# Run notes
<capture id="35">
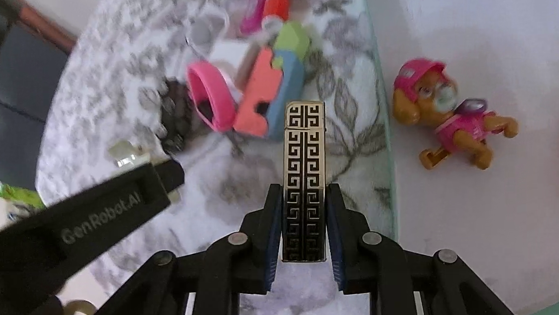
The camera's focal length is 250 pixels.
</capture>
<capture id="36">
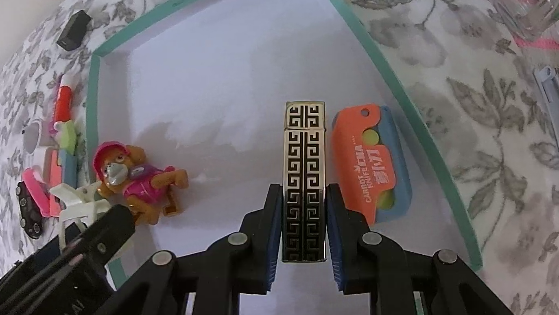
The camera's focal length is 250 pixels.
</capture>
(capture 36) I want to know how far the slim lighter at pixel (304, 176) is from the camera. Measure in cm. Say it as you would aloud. twelve centimetres
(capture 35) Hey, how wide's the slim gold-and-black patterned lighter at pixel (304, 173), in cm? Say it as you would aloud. two centimetres
